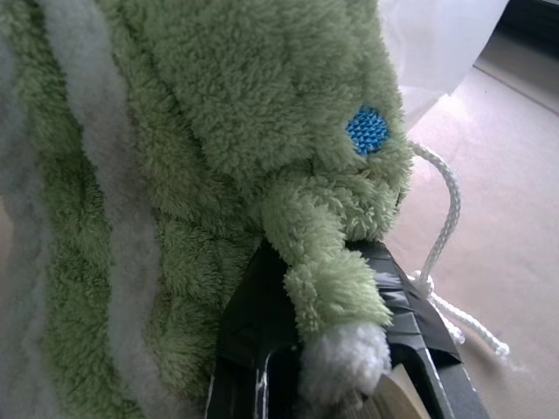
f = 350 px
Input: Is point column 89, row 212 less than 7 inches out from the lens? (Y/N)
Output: Y
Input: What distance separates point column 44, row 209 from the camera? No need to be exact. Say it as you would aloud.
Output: Three inches
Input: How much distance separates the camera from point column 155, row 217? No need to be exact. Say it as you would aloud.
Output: Three inches
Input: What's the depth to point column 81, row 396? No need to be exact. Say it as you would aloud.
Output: Three inches
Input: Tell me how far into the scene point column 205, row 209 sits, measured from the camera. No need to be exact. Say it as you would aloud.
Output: Three inches
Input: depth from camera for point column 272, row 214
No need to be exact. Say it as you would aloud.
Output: Three inches
